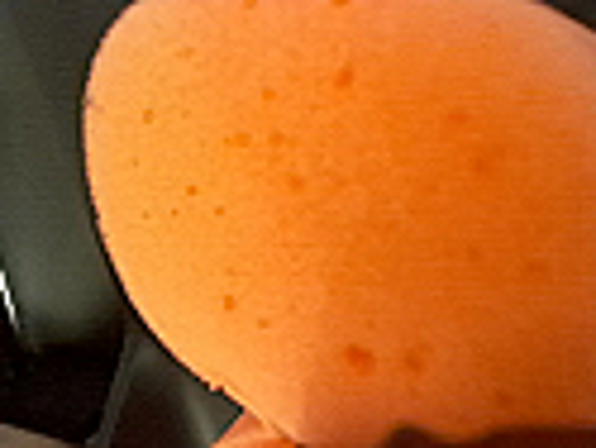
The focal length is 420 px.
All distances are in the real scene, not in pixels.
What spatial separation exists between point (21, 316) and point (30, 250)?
0.074 meters

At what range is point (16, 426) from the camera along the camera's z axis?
0.262 metres

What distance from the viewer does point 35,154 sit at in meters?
0.254

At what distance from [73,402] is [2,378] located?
0.330ft

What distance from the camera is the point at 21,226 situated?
28.6 centimetres

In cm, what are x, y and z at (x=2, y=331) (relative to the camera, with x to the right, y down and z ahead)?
(-24.2, 8.8, 32.4)

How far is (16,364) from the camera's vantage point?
32.8 cm

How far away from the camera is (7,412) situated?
28.2cm

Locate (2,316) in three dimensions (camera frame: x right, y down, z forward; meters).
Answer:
(-0.242, 0.076, 0.325)

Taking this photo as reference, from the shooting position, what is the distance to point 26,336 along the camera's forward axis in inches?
12.92

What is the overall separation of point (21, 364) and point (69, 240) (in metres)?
0.149

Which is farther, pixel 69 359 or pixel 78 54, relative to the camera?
pixel 69 359

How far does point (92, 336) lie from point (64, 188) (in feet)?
0.357

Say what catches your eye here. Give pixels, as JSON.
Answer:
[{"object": "sponge", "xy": [364, 216]}]

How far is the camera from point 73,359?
309 millimetres

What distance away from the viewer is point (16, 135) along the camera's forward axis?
25.9 centimetres
